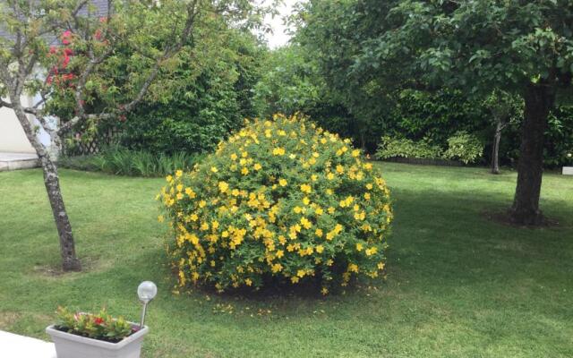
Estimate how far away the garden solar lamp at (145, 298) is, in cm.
289.8
